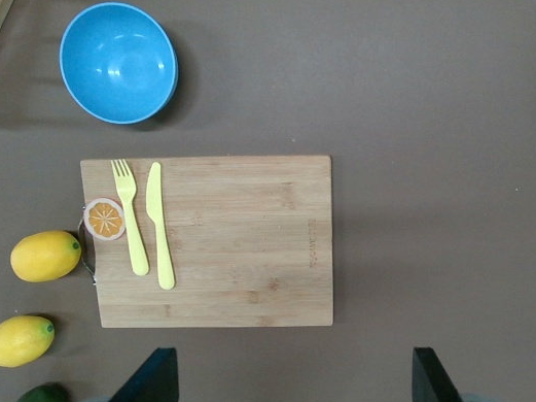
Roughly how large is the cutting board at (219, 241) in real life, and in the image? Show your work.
Physical size ≈ 32.3 cm
Endpoints: (94, 243), (331, 240)
Size in the image = √((331 − 94)² + (243 − 240)²) = 237 px
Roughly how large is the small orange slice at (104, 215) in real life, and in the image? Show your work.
Physical size ≈ 5.8 cm
Endpoints: (104, 198), (104, 240)
Size in the image = 240 − 198 = 42 px
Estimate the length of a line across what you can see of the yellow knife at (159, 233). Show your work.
Physical size ≈ 16.5 cm
Endpoints: (151, 167), (166, 288)
Size in the image = √((166 − 151)² + (288 − 167)²) = 122 px
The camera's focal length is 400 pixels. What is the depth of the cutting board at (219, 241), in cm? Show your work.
Depth = focal length × physical size ÷ size in the image = 400 × 32.3 ÷ 237 = 54.5 cm
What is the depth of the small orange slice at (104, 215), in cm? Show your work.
Depth = focal length × physical size ÷ size in the image = 400 × 5.8 ÷ 42 = 55.2 cm
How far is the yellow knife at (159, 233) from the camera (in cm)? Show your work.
Depth = focal length × physical size ÷ size in the image = 400 × 16.5 ÷ 122 = 54.1 cm
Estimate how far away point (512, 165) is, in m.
0.53
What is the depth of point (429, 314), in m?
0.57
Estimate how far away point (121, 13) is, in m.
0.46
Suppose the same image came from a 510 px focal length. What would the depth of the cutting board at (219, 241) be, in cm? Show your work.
Depth = focal length × physical size ÷ size in the image = 510 × 32.3 ÷ 237 = 69.5 cm
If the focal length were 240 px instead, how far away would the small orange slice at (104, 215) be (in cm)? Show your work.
Depth = focal length × physical size ÷ size in the image = 240 × 5.8 ÷ 42 = 33.1 cm
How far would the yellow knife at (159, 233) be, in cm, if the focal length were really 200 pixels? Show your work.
Depth = focal length × physical size ÷ size in the image = 200 × 16.5 ÷ 122 = 27.0 cm
